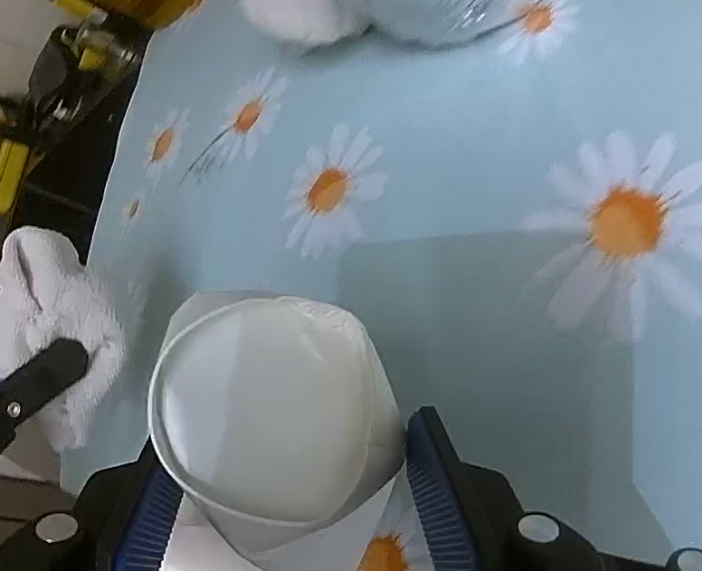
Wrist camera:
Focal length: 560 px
Of the crushed white paper cup seen at x=273, y=422 and pixel x=443, y=73, which lies nearer to the camera? -> The crushed white paper cup seen at x=273, y=422
Of pixel x=297, y=469 and pixel x=649, y=19, which lies nearer to the camera? -> Pixel x=297, y=469
Of pixel x=435, y=440 and pixel x=506, y=309, which lies nearer to the camera? -> Pixel x=435, y=440
